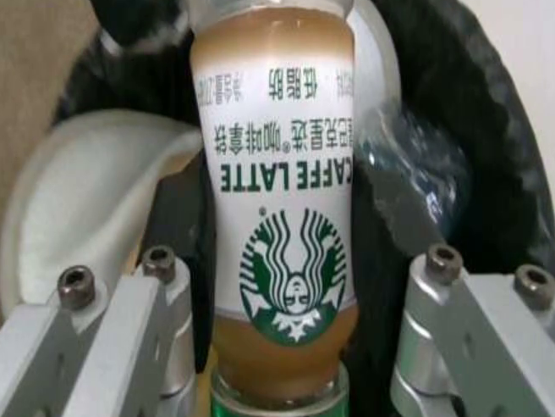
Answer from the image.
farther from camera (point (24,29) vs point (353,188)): Point (24,29)
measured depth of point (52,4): 60.1 cm
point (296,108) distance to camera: 9.9 cm
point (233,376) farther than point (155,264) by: 3.3 cm
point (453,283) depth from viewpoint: 8.2 cm
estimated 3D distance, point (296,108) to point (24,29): 65.0 cm
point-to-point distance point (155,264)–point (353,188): 5.6 cm
